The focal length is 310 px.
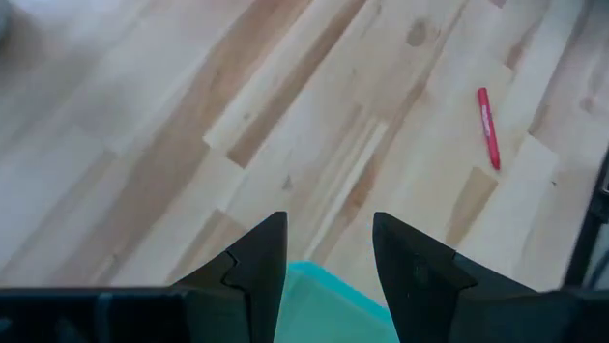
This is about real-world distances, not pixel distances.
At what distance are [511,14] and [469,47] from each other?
0.08 m

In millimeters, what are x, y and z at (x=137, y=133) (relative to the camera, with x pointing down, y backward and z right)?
(-31, -259, -138)

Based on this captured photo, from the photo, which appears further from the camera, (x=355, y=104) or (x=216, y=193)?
(x=355, y=104)

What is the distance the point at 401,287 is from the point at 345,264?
0.20 meters

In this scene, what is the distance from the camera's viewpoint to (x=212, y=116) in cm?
27.4

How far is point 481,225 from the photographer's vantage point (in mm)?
303

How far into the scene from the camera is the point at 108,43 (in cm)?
27.0

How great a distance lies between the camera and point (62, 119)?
0.25 m

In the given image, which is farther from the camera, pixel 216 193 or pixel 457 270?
pixel 216 193

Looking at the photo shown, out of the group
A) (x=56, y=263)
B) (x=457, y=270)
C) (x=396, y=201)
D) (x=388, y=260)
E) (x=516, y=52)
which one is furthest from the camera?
(x=516, y=52)

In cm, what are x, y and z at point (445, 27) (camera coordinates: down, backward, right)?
(-15.9, -34.3, 15.5)

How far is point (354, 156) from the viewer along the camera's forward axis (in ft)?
0.96

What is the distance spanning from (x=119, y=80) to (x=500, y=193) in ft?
1.22

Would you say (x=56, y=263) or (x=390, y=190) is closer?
(x=56, y=263)

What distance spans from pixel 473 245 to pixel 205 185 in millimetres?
254

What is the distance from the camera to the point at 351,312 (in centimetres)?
26.4

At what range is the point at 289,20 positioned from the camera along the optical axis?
0.31m

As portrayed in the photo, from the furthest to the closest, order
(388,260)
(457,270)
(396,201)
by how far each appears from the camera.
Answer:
(396,201), (388,260), (457,270)

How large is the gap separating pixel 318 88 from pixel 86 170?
0.683 ft

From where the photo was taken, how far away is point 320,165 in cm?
28.4

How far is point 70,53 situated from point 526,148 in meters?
0.45

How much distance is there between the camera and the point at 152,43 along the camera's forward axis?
10.90 inches

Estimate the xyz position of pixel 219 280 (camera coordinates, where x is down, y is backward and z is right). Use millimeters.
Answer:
(21, -61, -17)
